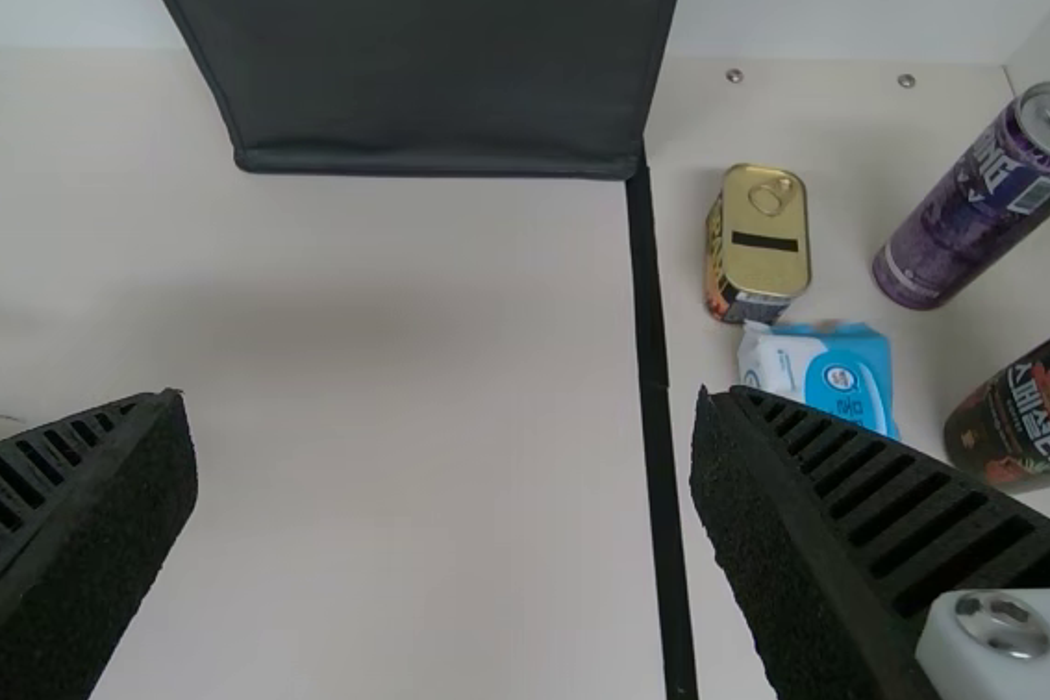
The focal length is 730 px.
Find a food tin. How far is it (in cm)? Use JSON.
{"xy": [760, 256], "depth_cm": 46.5}
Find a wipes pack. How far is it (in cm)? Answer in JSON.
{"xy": [834, 371], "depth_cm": 42.3}
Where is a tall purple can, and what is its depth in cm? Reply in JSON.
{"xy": [1023, 167], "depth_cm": 38.1}
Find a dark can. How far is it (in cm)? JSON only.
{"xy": [1015, 436], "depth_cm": 39.6}
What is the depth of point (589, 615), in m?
0.41
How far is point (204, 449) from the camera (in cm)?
45.1
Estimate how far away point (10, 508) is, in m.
0.08
